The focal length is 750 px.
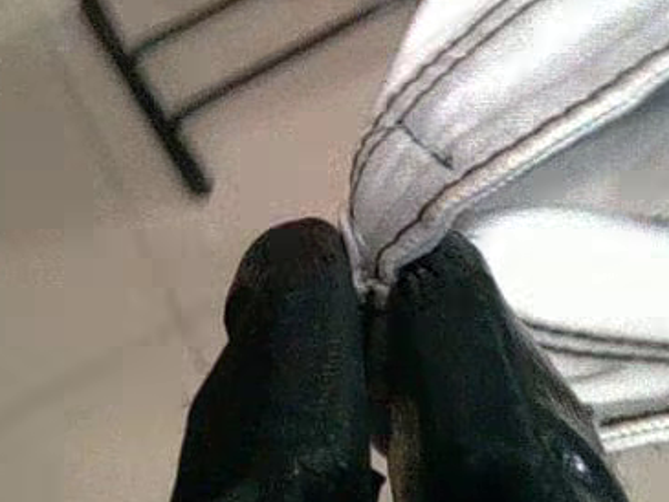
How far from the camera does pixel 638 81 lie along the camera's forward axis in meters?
0.082

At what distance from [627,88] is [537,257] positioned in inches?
1.09

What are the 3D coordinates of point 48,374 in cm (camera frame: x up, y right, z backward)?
(-14.2, -33.0, -85.0)

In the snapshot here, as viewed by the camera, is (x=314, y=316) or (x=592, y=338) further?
(x=592, y=338)

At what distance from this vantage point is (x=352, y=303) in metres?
0.073

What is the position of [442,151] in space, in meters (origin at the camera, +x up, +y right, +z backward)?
(0.011, 0.012, -0.080)

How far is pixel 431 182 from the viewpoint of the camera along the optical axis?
0.263 ft

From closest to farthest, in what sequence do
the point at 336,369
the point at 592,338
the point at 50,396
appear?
1. the point at 336,369
2. the point at 592,338
3. the point at 50,396

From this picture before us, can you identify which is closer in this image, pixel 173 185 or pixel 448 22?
pixel 448 22

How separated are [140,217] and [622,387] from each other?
856mm

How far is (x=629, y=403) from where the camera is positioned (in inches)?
3.90

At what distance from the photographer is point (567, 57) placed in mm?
82

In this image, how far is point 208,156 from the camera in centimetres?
93.3

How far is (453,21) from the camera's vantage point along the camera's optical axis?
84 millimetres

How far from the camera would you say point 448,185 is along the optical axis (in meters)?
0.080

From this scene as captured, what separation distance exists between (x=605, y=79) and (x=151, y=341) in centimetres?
81.4

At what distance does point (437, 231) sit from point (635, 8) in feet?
0.113

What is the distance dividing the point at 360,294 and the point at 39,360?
2.815 ft

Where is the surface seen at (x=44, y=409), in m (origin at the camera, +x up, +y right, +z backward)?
(-0.179, -0.329, -0.838)

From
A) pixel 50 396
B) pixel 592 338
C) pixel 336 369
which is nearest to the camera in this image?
pixel 336 369

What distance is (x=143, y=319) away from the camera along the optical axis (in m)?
0.859
